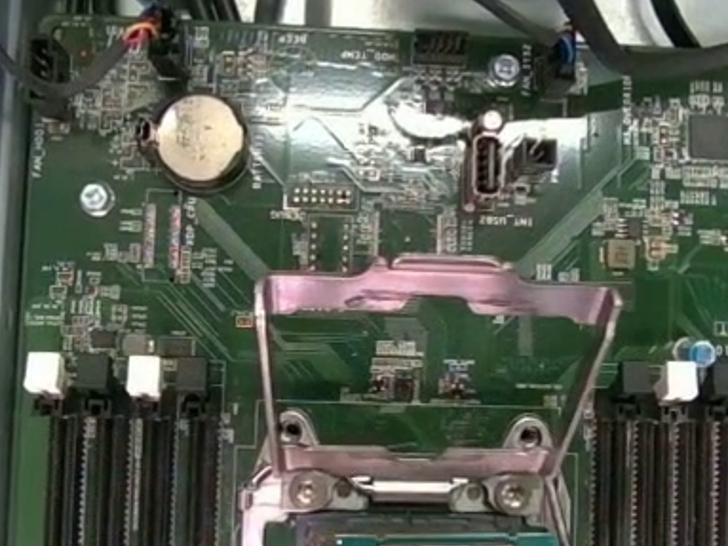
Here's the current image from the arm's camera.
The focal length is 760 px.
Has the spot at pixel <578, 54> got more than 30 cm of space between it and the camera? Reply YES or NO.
NO
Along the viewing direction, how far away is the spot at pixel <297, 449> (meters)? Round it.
about 0.17 m
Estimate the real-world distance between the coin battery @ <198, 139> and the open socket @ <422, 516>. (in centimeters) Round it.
about 10 cm
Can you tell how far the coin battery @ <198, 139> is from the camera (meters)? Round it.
about 0.18 m
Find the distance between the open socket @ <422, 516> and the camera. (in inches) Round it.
about 6 in
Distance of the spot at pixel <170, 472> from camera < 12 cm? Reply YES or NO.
NO
